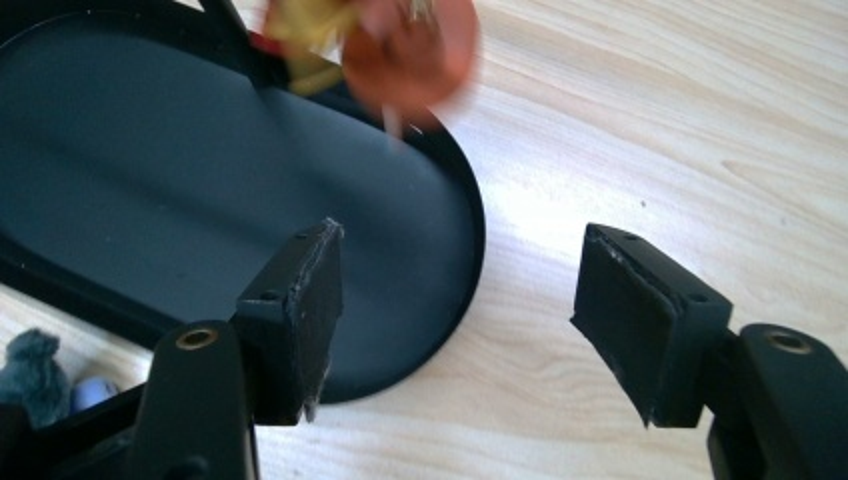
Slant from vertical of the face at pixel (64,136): 89 degrees
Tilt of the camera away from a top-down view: 10 degrees
